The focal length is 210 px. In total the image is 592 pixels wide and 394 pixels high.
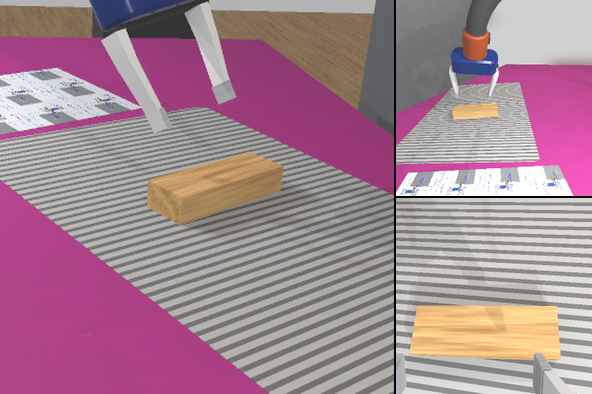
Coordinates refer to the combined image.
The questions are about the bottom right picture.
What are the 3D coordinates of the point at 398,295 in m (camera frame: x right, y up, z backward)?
(-0.118, 0.001, -0.257)

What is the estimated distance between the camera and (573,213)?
273mm

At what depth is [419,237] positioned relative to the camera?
0.285 m

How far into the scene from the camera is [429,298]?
0.251m

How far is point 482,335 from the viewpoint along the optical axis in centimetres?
20.1

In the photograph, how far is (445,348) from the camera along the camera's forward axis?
0.657ft

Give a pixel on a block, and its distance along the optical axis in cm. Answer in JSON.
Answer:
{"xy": [486, 332], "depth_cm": 20.2}

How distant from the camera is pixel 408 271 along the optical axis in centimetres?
26.8

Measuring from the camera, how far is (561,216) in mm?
273

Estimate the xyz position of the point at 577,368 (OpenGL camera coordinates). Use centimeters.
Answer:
(8.1, -7.1, -21.0)

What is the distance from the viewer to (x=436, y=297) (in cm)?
25.1
